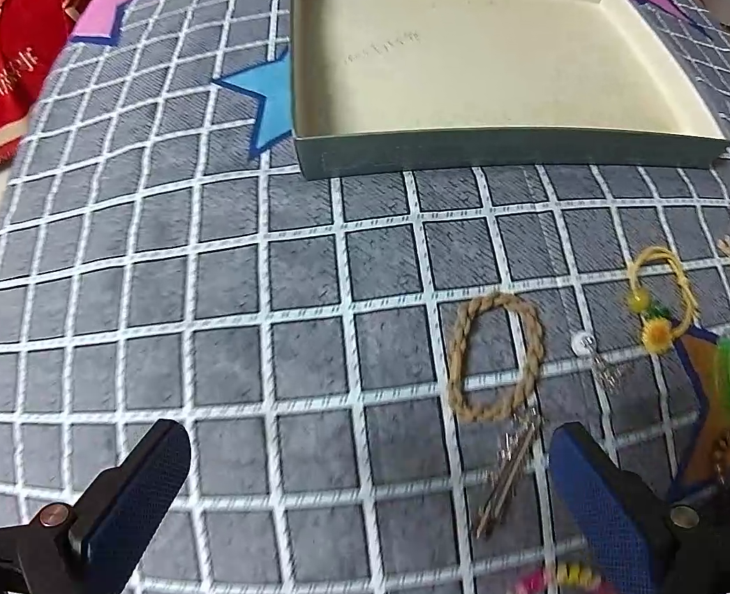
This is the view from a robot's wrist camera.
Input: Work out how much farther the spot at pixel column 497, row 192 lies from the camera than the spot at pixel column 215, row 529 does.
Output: The camera's distance to the spot at pixel column 497, row 192 is greater than its distance to the spot at pixel column 215, row 529 by 5.5 centimetres.
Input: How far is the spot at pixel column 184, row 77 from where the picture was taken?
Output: The distance between the lens and the spot at pixel column 184, row 77 is 26.3 centimetres.
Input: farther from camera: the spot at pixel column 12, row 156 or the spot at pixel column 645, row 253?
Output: In terms of distance to the camera, between the spot at pixel column 12, row 156 and the spot at pixel column 645, row 253 the larger belongs to the spot at pixel column 12, row 156.
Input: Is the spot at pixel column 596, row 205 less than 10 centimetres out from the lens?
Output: no
